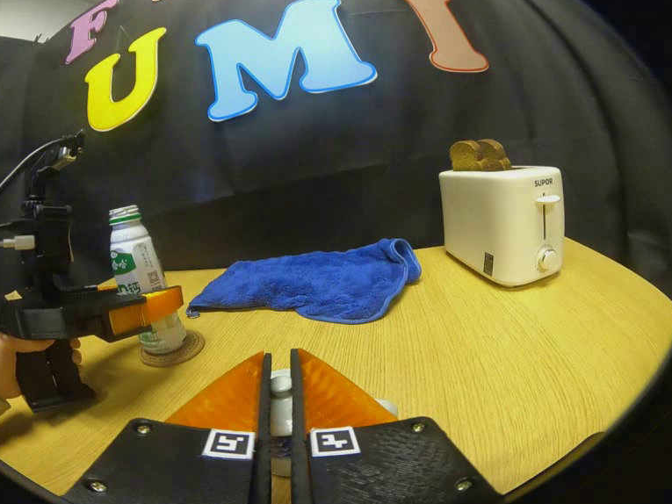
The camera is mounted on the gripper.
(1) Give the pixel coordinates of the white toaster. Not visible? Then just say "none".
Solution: (504, 219)
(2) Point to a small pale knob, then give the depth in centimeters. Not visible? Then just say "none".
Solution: (279, 391), 10.4 cm
